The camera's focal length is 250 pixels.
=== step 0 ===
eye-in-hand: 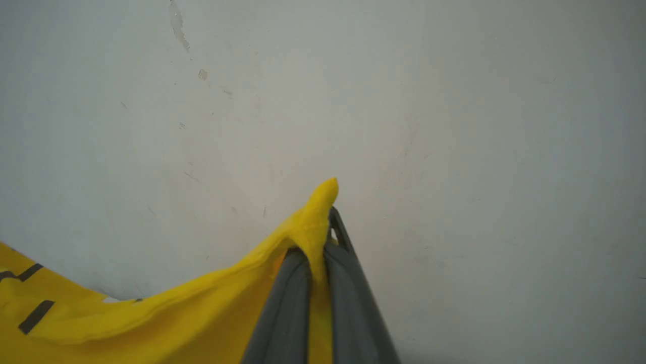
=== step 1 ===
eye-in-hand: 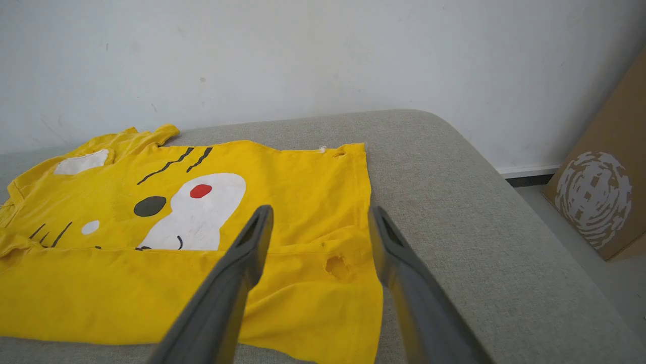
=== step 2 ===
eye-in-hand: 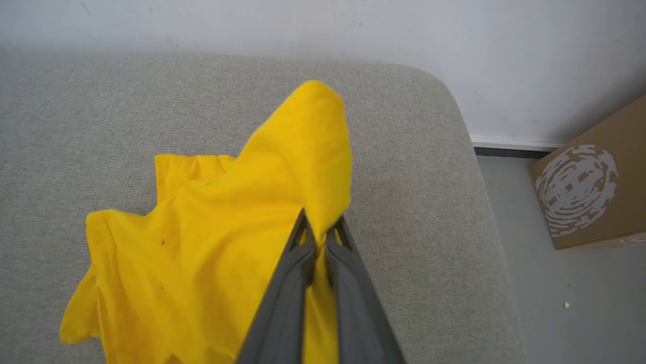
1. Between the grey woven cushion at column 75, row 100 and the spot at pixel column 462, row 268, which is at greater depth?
grey woven cushion at column 75, row 100
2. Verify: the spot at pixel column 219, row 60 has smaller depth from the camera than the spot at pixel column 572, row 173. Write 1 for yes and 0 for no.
1
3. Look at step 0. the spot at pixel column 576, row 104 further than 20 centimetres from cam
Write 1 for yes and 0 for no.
1
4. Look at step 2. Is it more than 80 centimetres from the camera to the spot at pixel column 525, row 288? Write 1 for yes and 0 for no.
0
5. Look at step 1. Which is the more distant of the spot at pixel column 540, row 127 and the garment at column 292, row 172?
spot at pixel column 540, row 127
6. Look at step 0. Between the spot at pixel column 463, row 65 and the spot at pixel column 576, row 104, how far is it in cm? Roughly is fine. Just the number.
16
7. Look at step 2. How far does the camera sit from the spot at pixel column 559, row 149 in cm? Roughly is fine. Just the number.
60
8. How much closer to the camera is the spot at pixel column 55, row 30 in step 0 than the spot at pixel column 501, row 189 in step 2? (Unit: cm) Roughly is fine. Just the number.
22
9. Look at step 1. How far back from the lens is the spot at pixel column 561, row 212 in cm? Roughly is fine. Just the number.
66
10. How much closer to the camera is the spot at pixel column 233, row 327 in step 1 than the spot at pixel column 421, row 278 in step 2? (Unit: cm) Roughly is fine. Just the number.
16
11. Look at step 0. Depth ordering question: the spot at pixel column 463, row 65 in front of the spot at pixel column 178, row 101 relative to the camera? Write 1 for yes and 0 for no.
1
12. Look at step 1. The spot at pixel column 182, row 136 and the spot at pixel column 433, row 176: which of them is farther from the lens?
spot at pixel column 182, row 136
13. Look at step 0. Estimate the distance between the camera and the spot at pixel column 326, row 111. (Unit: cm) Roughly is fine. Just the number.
39
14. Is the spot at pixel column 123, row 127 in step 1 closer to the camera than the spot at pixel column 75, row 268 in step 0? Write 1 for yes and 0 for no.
1
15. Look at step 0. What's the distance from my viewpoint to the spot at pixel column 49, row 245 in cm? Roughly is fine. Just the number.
67
